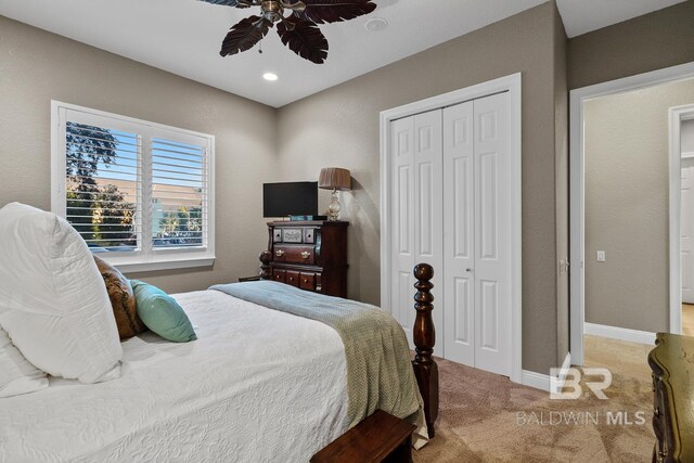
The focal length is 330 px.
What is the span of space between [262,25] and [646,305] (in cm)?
436

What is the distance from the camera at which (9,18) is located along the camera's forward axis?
8.54 feet

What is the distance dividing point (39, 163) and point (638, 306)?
585 cm

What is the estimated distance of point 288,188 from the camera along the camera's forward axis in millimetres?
3822

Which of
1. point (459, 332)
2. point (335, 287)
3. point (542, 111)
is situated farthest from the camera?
point (335, 287)

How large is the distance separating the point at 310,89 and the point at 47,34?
2.42 meters

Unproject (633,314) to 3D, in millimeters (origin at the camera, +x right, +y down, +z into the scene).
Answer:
(3037, 884, 3453)

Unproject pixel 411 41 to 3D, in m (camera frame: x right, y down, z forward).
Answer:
(0.58, -1.72, 2.96)

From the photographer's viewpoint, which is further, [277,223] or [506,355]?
[277,223]

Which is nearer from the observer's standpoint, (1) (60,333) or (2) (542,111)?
(1) (60,333)

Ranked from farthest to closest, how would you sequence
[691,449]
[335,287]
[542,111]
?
[335,287], [542,111], [691,449]

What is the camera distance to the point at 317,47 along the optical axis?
2.12 meters

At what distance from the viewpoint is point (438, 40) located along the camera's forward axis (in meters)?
2.95

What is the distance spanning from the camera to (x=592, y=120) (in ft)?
12.1

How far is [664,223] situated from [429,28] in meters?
3.03

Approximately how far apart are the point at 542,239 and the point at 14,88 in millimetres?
4335

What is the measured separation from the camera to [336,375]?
138cm

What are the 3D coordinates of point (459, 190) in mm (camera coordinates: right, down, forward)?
(1005, -369, 2920)

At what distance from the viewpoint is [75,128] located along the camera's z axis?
9.62 ft

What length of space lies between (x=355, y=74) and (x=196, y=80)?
1803mm

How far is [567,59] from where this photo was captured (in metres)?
2.89

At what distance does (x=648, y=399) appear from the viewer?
2.30 meters

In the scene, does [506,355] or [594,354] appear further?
[594,354]
